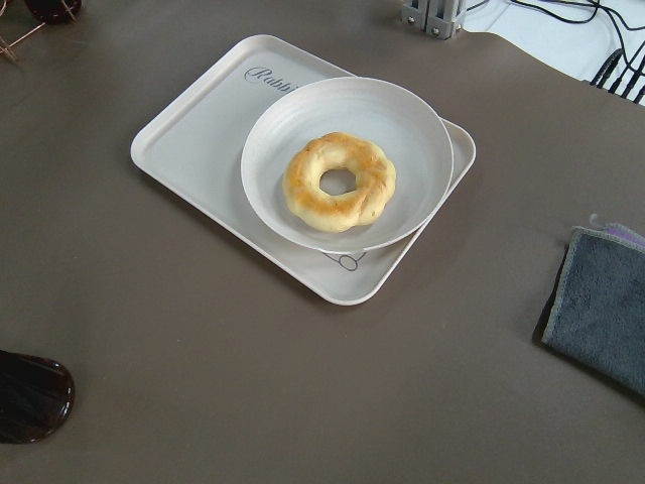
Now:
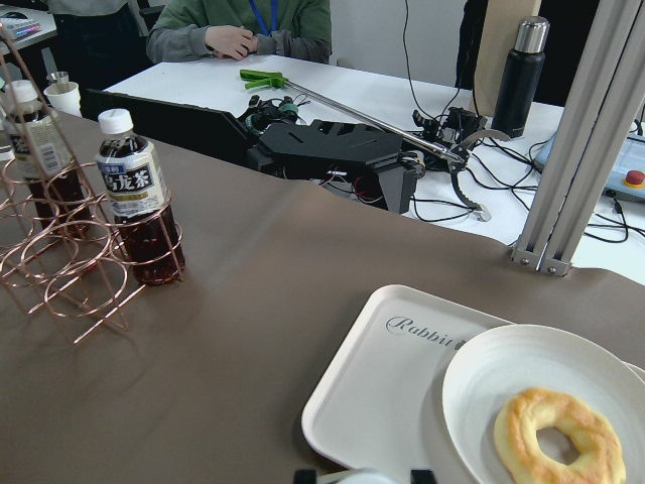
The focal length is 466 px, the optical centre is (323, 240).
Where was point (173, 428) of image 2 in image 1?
[38, 140]
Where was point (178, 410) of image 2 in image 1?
[45, 128]
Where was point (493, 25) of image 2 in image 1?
out of view
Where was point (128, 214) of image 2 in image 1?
out of view
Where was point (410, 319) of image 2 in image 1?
[270, 69]
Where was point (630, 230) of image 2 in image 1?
[599, 10]
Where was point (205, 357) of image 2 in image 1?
[78, 89]
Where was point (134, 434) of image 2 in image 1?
[8, 142]
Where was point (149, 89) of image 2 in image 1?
out of view
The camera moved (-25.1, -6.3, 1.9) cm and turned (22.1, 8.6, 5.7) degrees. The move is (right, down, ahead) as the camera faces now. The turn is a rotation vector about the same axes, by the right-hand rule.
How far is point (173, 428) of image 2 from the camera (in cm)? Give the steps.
Same point in image 1: (38, 140)
Lens distortion: small
Corrected for the turn = (38, 140) rotated by (-22.1, -8.6, -5.7) degrees = (-71, 357)
Disparity in x = -71 - 173 = -244 px
Pixels from centre = -71 - 323 = -394 px
Depth = (focal length * move right - pixels from centre * move ahead) / disparity = (466 * (-25.1) - (-394) * 1.9) / (-244) = (-11696.6 - (-748.6)) / (-244) = -10948 / (-244) = 44.9 cm
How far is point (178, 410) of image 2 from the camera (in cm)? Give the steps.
Same point in image 1: (45, 128)
Lens distortion: small
Corrected for the turn = (45, 128) rotated by (-22.1, -8.6, -5.7) degrees = (-60, 343)
Disparity in x = -60 - 178 = -238 px
Pixels from centre = -60 - 323 = -383 px
Depth = (focal length * move right - pixels from centre * move ahead) / disparity = (466 * (-25.1) - (-383) * 1.9) / (-238) = (-11696.6 - (-727.7)) / (-238) = -10968.9 / (-238) = 46.1 cm
